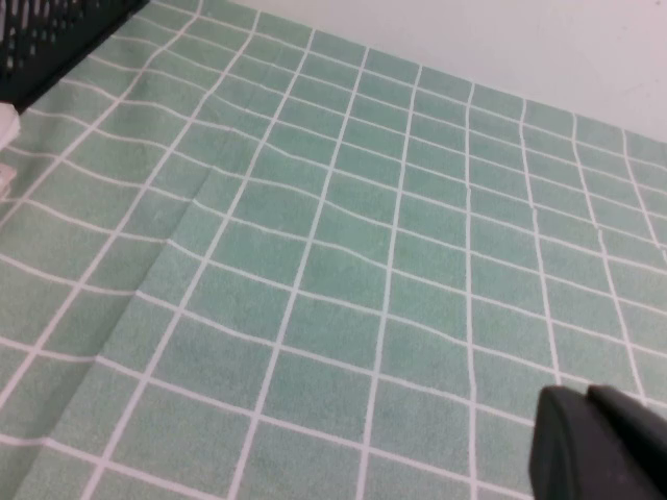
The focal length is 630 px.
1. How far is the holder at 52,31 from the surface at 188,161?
Around 114 millimetres, point to point.
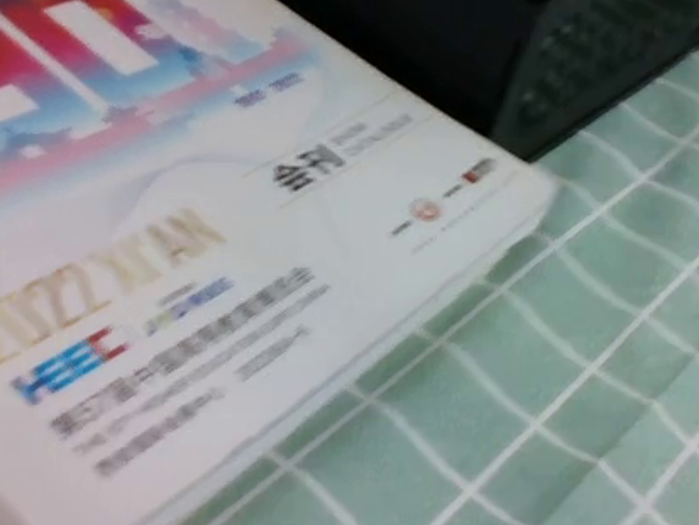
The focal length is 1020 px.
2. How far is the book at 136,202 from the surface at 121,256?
Around 25 millimetres, point to point.
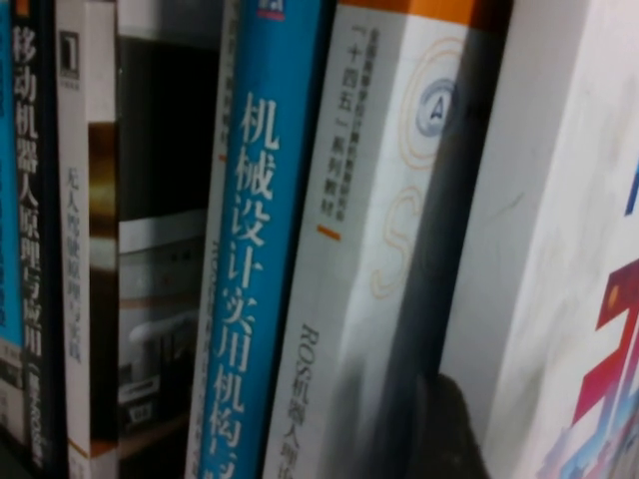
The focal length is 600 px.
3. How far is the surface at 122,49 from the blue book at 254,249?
Around 64 millimetres, point to point.
